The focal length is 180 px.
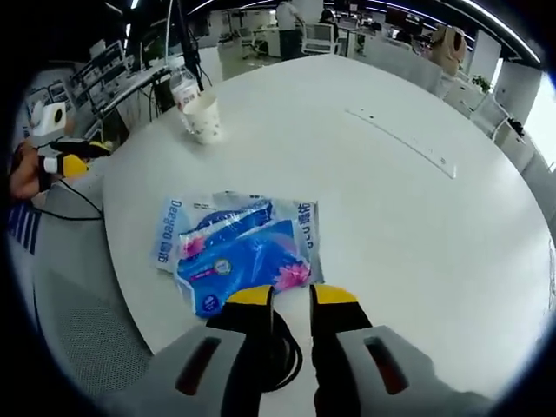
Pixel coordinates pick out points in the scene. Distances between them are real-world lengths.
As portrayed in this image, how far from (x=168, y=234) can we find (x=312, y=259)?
0.185 m

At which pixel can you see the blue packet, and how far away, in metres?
(234, 251), 0.178 metres

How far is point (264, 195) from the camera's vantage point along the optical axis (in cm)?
25.3

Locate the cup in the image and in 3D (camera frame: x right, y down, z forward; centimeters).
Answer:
(204, 117), at (-13.9, -14.7, 26.6)

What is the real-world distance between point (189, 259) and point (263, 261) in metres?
0.077

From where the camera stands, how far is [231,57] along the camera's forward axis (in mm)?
3420

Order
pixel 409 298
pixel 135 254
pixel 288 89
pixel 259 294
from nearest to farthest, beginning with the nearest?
pixel 259 294 → pixel 409 298 → pixel 135 254 → pixel 288 89

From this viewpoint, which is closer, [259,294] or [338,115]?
[259,294]

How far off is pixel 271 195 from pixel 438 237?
262 mm

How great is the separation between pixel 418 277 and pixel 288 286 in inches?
6.65

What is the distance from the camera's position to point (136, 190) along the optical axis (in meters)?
0.272

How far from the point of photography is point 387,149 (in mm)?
301

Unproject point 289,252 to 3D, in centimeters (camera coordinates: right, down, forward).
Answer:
(0.3, 4.8, 17.7)

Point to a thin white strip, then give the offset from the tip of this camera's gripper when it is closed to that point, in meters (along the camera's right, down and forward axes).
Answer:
(408, 142), offset (0.251, -0.187, 0.189)

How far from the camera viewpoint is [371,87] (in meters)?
0.477

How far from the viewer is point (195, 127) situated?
27.7 centimetres

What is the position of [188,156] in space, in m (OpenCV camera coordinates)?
(-0.186, -0.090, 0.308)

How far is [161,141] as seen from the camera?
1.151 feet

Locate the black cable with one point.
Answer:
(282, 352)

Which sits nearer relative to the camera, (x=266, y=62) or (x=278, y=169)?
(x=278, y=169)

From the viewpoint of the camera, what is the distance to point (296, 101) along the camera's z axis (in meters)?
0.401
